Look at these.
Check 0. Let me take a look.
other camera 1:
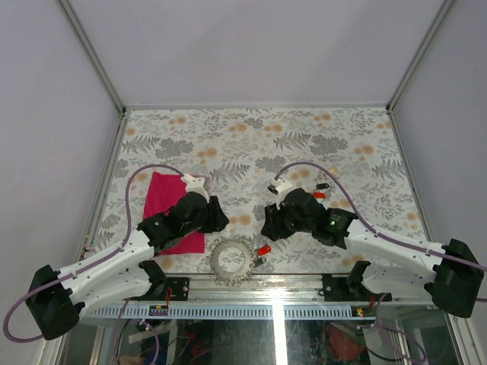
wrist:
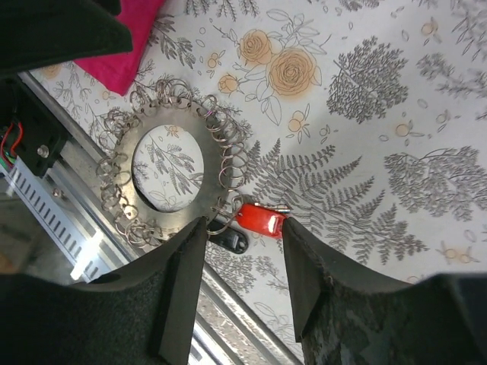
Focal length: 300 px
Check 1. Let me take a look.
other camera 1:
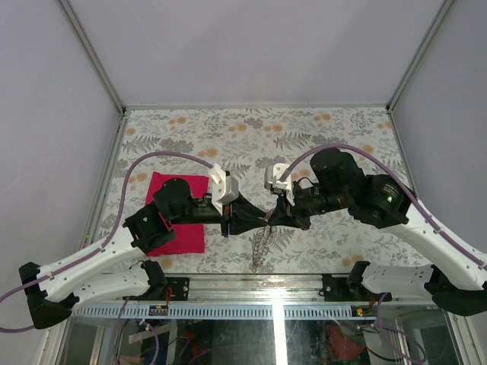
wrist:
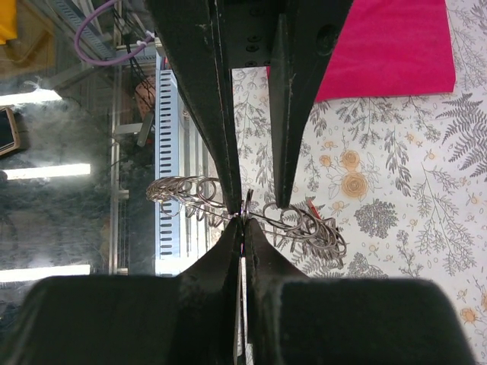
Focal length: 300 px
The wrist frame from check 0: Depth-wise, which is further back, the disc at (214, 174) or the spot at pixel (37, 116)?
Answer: spot at pixel (37, 116)
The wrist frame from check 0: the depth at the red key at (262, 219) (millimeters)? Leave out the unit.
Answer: 256
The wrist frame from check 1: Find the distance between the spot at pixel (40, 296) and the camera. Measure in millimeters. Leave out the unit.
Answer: 33
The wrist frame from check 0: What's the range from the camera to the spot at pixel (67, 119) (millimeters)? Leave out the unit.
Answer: 341
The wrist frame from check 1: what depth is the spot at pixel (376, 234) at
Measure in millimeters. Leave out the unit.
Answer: 444
